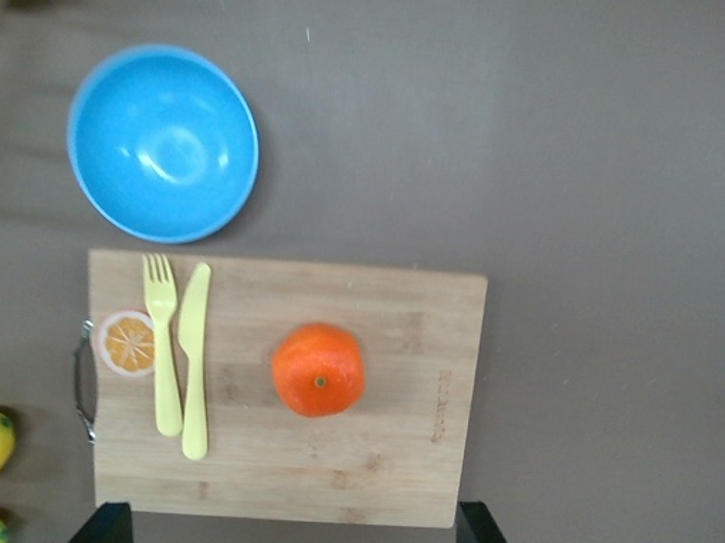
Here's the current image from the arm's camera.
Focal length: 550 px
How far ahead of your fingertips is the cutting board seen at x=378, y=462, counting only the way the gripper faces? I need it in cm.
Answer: 31.9 centimetres
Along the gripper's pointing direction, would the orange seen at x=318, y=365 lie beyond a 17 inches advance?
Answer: no
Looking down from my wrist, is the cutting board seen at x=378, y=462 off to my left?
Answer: no
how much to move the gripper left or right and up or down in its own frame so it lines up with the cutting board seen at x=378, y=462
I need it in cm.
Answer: right by 5.2 centimetres / down by 10.6 centimetres
